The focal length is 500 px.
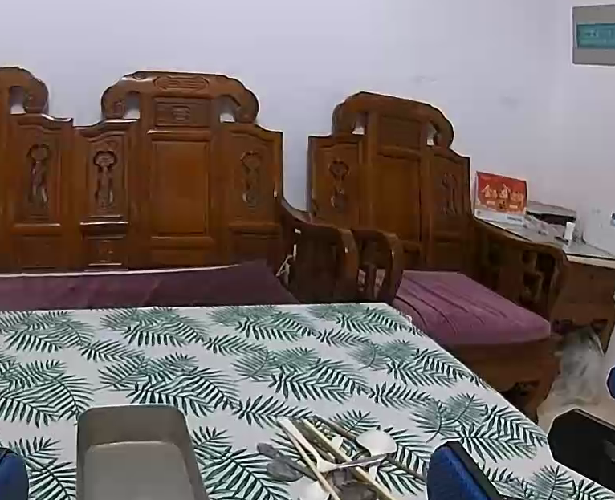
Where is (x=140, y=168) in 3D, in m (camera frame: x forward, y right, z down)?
(1.531, -0.533, -0.276)

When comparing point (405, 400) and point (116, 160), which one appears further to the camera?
point (116, 160)

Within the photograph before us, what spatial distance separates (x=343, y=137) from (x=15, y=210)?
3.814 ft

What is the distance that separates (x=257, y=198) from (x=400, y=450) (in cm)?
119.3

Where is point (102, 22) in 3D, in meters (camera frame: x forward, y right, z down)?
(1.435, -0.650, -0.791)

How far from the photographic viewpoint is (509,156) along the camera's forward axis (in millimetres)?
2100

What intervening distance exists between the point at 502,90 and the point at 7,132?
1976 millimetres

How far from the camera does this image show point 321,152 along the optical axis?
1.762 meters

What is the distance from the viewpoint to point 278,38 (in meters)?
1.661

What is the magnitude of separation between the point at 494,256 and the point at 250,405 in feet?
4.634

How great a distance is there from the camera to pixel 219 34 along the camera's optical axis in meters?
1.585

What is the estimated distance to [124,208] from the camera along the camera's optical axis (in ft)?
4.955

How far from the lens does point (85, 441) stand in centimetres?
49.5

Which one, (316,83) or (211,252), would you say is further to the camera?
(316,83)

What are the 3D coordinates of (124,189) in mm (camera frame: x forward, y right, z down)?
(1512, -581, -204)

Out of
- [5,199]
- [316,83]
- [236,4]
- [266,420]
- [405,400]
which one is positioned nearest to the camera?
[266,420]

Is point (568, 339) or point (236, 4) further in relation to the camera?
point (568, 339)

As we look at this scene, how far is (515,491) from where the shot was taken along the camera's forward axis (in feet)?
1.737

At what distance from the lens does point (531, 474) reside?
1.853 feet

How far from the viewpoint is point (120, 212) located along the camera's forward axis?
1.505m

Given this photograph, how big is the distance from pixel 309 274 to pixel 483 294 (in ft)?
2.140

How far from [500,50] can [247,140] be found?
4.092 ft

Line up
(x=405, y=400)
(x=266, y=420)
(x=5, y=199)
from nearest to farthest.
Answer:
(x=266, y=420) < (x=405, y=400) < (x=5, y=199)
